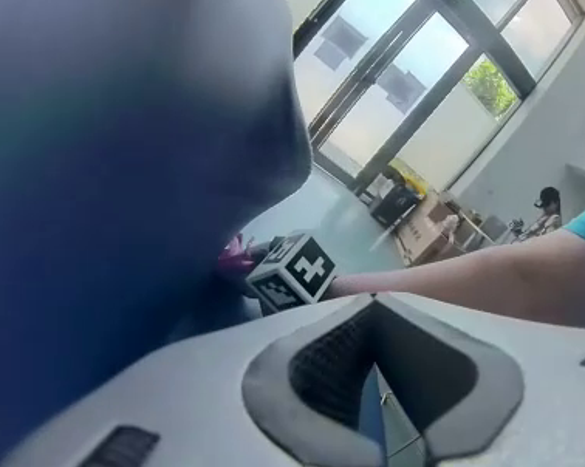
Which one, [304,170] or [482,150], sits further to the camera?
[482,150]

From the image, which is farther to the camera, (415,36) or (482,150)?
(482,150)

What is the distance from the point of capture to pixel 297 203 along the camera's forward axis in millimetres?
1855

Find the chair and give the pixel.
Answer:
(73, 129)

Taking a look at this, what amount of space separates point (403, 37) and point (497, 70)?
134.3 centimetres

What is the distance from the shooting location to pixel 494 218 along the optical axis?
2037mm

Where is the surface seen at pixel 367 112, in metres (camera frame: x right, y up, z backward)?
(0.802, 1.378, -2.303)

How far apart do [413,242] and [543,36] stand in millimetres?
3458

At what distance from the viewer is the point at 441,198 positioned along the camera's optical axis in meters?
2.17

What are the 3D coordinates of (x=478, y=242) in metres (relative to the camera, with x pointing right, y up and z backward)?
(2.052, -0.202, -2.104)

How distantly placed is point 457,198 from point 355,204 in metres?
1.30

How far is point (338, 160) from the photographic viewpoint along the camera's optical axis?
2676mm

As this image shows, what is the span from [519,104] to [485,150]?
2.765 feet

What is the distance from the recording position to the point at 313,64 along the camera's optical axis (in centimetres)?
214.6

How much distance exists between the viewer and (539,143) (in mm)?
1682

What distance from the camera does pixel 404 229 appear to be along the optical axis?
2.40 m

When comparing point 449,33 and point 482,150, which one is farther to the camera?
point 482,150

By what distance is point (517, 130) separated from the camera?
171.1 cm
